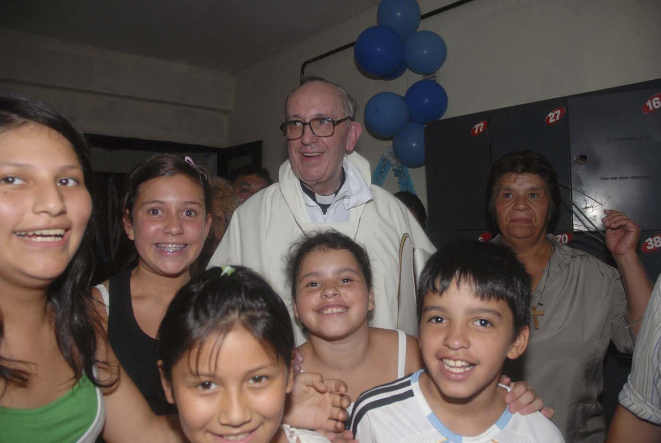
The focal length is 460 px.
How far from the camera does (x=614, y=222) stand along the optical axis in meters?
2.23

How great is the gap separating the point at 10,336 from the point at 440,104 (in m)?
3.87

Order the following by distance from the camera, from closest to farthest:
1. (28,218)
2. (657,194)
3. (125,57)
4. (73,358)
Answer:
(28,218) → (73,358) → (657,194) → (125,57)

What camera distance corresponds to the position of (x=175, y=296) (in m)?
1.36

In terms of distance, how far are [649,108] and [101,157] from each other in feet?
21.2

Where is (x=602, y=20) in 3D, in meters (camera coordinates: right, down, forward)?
(2.02, -1.49, 3.44)

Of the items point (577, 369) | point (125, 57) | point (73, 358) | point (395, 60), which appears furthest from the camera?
point (125, 57)

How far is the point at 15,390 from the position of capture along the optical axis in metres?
1.12

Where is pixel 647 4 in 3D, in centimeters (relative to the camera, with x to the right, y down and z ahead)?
(220, -151, 322)

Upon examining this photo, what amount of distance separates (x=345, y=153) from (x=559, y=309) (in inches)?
51.9

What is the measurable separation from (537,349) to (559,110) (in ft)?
5.24

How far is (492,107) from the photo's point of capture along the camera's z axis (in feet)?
13.5

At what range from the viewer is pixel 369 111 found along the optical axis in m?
4.50

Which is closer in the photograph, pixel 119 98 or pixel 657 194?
pixel 657 194

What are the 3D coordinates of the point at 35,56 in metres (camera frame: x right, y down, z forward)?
(-3.71, -2.07, 5.83)

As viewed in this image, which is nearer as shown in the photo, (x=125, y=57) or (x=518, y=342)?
(x=518, y=342)

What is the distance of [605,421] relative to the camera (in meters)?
2.43

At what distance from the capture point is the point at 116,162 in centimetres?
673

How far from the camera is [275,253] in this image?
2289mm

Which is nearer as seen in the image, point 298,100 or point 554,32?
point 298,100

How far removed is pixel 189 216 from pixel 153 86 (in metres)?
5.69

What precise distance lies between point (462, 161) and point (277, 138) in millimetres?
3657

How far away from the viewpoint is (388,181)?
5168mm
